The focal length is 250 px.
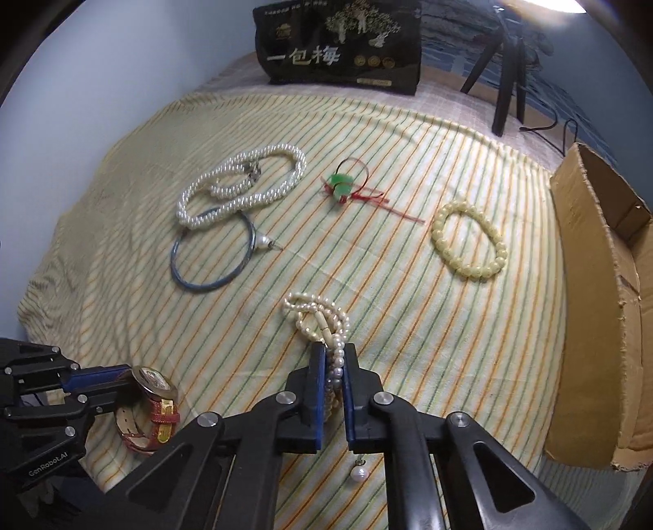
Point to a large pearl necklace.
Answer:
[241,184]

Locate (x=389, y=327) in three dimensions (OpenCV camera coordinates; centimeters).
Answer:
(3.3, 2.4, 13.2)

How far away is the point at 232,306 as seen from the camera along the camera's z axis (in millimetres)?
146

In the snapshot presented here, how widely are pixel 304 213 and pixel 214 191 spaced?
0.280ft

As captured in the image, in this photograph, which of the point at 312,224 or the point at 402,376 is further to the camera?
the point at 312,224

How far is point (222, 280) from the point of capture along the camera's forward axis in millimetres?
153

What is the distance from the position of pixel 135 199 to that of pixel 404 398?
0.30 meters

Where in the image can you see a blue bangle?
(212, 253)

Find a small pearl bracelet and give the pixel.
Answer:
(323, 318)

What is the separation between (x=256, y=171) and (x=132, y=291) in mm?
145

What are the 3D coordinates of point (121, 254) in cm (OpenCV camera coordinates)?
(-19.5, -2.8, 17.5)

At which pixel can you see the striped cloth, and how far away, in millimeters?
(367, 265), 148 millimeters

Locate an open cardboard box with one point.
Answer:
(600, 310)

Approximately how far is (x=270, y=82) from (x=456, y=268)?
1.279 feet

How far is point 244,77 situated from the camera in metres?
0.33

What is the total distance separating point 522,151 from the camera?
0.658 ft

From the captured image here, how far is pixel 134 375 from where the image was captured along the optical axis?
0.10 meters

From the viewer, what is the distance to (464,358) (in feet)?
0.40

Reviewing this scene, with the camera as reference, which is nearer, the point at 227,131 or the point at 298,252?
the point at 298,252

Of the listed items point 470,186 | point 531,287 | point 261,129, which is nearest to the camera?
point 531,287

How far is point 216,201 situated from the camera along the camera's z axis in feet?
0.61

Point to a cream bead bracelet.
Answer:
[469,241]

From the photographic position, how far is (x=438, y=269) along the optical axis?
14.3cm
